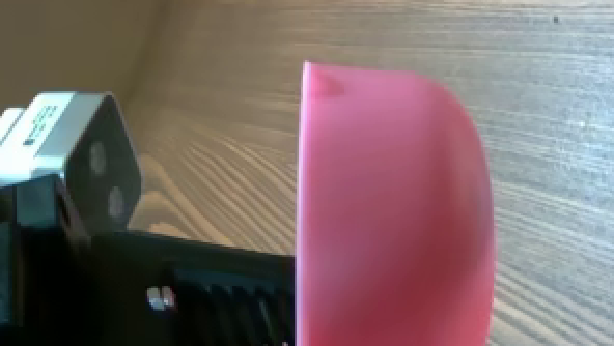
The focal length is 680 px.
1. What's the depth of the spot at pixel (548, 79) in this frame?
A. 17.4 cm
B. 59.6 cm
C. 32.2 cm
C
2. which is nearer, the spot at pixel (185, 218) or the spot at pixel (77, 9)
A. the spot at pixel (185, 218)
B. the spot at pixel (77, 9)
A
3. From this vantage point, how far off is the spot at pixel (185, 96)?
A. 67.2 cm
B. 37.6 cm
A
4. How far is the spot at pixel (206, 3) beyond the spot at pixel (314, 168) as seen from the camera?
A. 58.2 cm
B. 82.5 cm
A
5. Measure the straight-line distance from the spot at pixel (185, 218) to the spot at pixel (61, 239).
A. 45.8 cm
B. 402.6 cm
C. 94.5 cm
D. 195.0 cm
A
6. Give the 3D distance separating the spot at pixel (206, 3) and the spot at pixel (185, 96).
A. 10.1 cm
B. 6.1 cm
A
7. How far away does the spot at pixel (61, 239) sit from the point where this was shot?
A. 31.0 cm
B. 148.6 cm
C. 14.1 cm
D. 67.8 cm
C
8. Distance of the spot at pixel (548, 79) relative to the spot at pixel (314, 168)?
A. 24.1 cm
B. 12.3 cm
A
